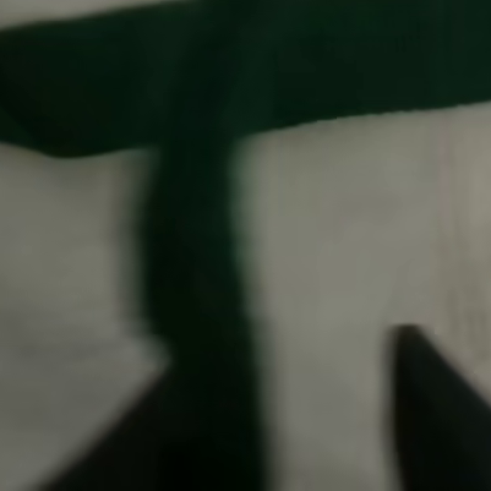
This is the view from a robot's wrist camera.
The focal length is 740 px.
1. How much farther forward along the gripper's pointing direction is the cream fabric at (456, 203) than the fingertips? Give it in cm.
13 cm.
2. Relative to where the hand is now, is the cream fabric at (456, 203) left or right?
Right.
